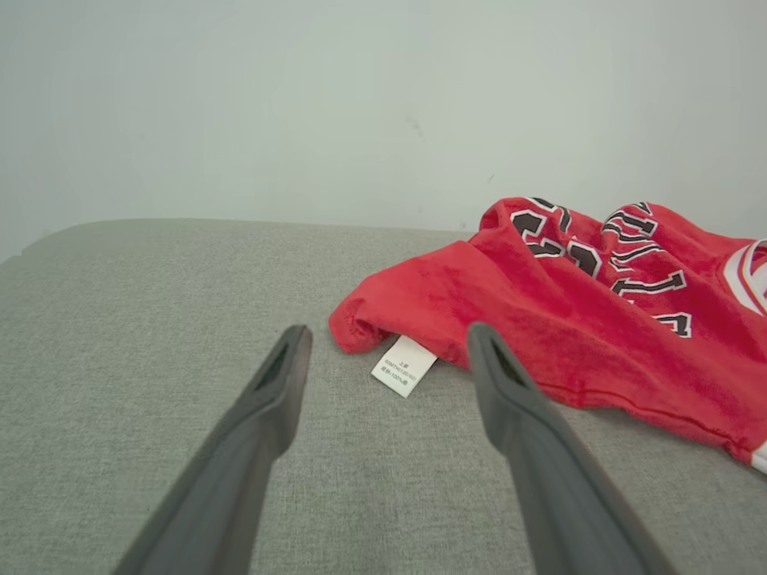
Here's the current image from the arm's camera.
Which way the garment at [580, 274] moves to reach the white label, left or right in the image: left.
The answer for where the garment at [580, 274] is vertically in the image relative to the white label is up.
